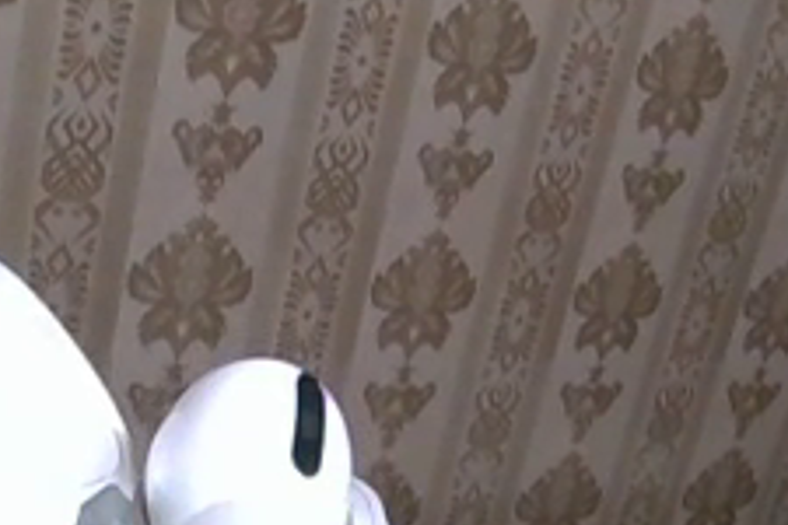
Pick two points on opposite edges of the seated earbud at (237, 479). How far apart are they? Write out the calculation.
Physical span ~ 1.4 cm
Opposite edges: (145, 479), (351, 479)
Apparent span = 351 - 145 = 206 px
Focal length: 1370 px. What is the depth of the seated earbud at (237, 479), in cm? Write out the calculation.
Distance from the camera = focal length * physical span / apparent span = 1370 * 1.4 / 206 = 9.3 cm
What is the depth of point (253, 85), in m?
0.660
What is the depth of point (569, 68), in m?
0.734
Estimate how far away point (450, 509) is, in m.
0.818
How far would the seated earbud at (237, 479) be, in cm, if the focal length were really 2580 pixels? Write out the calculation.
Distance from the camera = focal length * physical span / apparent span = 2580 * 1.4 / 206 = 17.5 cm
